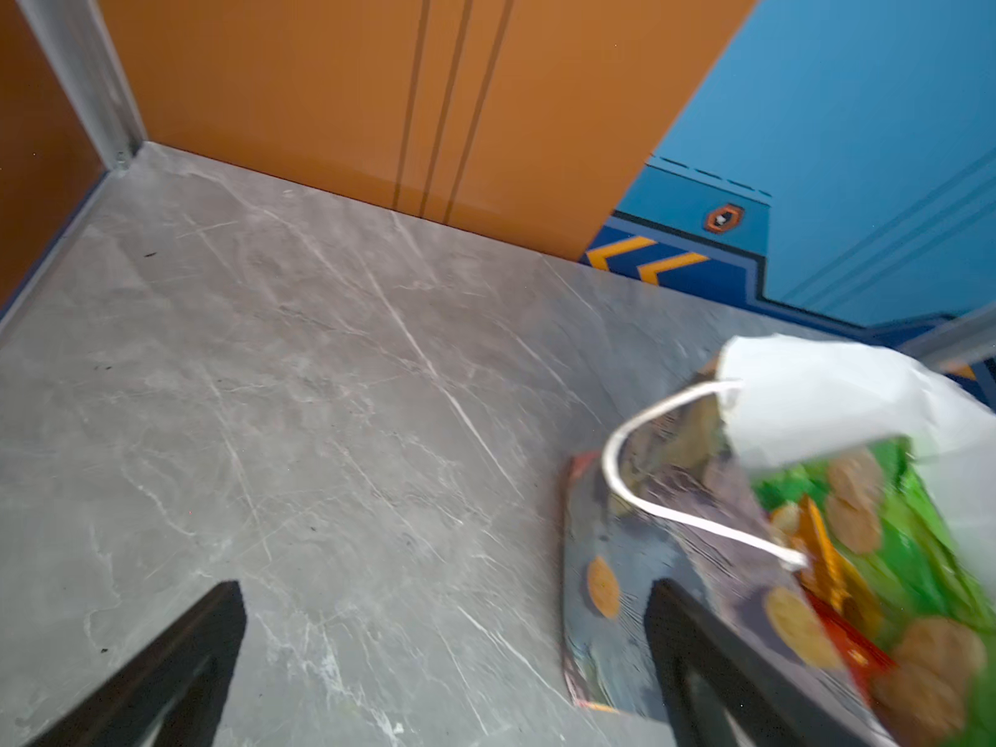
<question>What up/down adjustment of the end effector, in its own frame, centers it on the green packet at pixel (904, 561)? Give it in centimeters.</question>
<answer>The gripper should go 13.0 cm down.</answer>
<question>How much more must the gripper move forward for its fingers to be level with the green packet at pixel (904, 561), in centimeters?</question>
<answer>The green packet at pixel (904, 561): 11.7 cm.</answer>
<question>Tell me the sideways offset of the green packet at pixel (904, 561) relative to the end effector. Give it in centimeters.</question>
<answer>It's 28.5 cm to the right.</answer>
